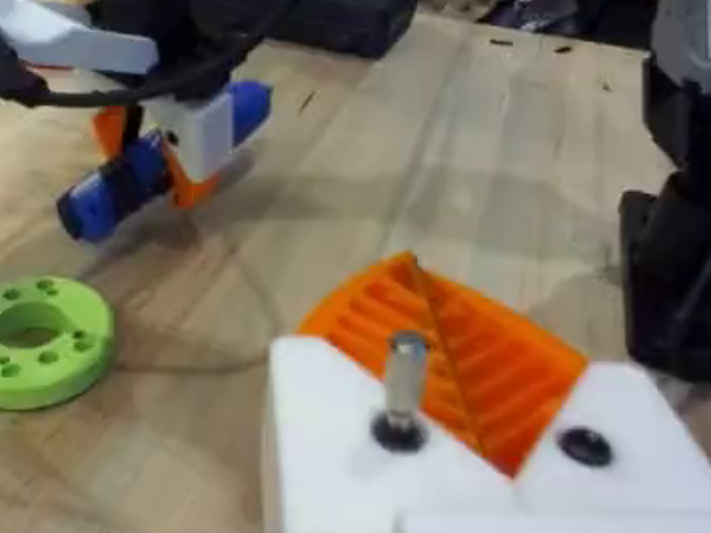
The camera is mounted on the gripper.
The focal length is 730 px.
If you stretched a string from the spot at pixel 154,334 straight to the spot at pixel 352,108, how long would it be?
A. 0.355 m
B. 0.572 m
A
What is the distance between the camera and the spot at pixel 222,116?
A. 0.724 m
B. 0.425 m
B
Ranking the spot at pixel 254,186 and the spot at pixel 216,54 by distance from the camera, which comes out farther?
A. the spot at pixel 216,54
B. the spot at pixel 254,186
B
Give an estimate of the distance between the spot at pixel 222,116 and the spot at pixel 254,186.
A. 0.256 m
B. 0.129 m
B
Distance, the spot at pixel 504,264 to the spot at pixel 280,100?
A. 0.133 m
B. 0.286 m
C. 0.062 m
B
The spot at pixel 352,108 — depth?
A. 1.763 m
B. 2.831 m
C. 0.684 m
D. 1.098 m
C
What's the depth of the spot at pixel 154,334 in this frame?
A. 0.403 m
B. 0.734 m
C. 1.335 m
A
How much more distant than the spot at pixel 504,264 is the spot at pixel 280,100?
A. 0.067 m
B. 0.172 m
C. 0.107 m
B
